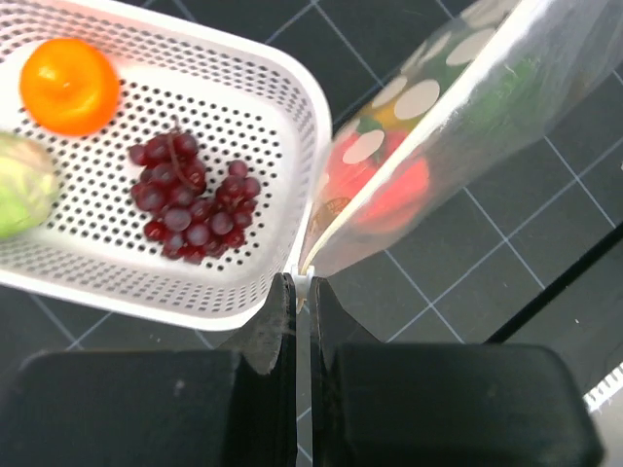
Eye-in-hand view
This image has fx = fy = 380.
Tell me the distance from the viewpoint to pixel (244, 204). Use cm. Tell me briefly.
Pixel (244, 204) is at a depth of 37.1 centimeters.

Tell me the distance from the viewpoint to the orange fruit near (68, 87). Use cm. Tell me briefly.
The orange fruit near (68, 87) is at a depth of 33.3 centimeters.

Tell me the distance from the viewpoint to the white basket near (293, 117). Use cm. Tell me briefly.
The white basket near (293, 117) is at a depth of 37.6 centimeters.

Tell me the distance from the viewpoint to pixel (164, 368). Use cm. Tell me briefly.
Pixel (164, 368) is at a depth of 3.3 centimeters.

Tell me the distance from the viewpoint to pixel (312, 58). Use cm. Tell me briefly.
Pixel (312, 58) is at a depth of 39.8 centimeters.

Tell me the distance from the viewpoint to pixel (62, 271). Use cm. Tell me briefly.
Pixel (62, 271) is at a depth of 33.7 centimeters.

